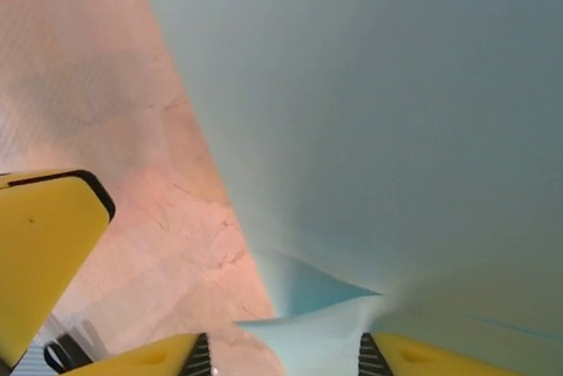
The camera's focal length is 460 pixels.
Prompt: Shift the hand to face the paper located at column 436, row 75: how much over and up or down (mm)?
Response: right 19, up 58

